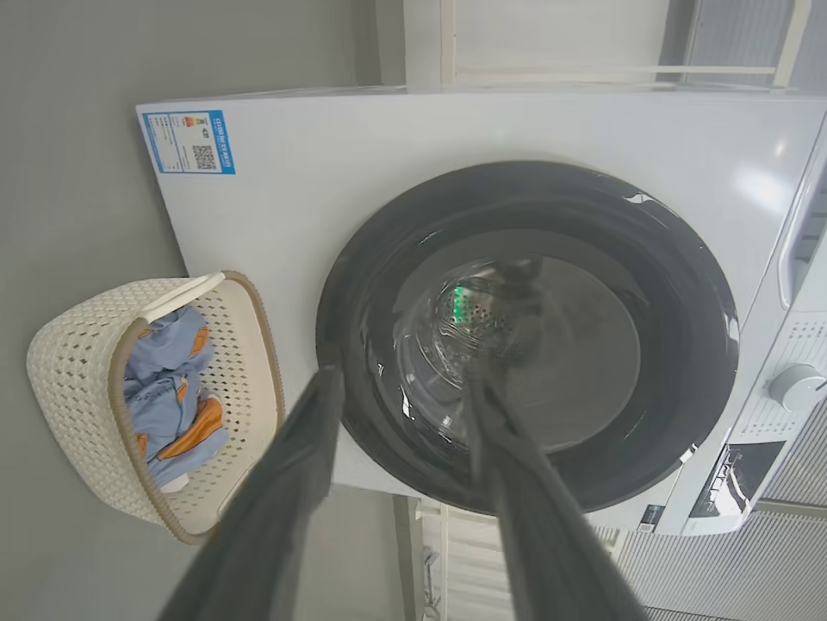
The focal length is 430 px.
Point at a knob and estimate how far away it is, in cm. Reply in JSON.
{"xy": [798, 386], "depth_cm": 44.1}
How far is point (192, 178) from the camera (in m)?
0.49
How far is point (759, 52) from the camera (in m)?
0.92
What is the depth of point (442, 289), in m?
0.50
